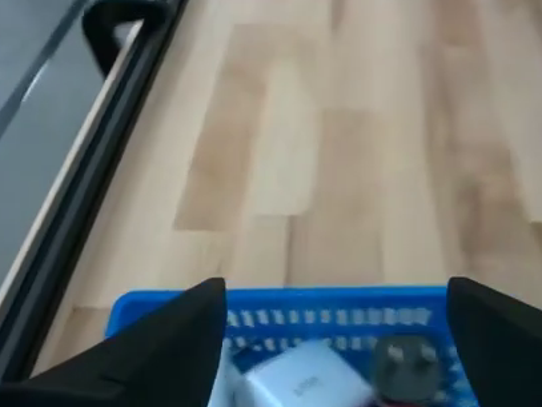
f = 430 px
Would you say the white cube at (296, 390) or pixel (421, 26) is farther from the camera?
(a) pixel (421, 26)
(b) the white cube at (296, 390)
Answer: (a)
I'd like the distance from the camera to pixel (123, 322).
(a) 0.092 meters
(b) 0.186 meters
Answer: (b)
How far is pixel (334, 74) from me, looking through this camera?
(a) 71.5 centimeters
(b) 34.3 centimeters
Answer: (b)
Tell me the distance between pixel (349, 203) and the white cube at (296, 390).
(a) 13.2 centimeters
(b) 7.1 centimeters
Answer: (a)
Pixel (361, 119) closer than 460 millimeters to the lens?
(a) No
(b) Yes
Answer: (b)
